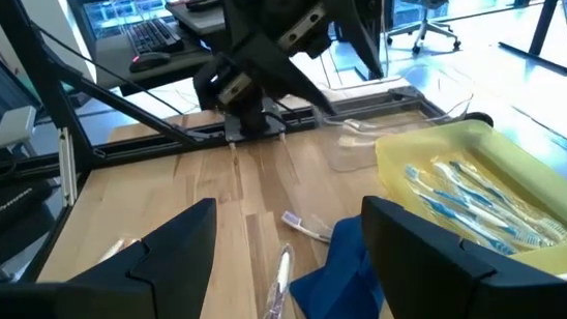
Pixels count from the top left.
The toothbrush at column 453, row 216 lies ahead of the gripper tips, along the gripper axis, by 28.6 cm.
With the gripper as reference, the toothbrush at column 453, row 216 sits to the right.
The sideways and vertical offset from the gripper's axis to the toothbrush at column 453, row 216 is 24.0 cm to the right and 18.0 cm down.
